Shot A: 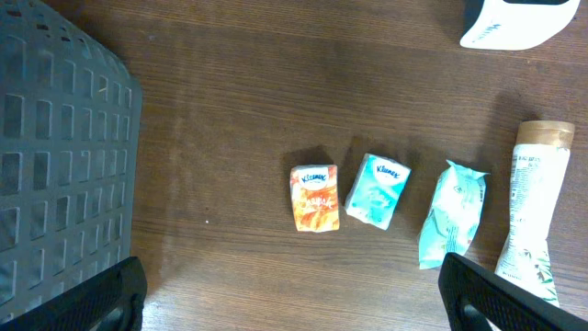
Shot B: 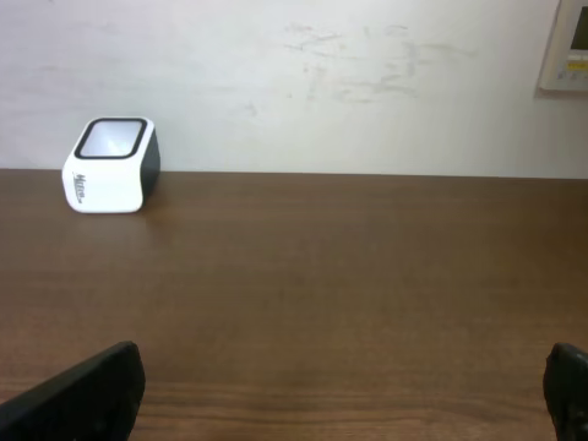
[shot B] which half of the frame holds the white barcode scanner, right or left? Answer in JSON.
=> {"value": "left"}
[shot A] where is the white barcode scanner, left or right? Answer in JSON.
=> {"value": "right"}
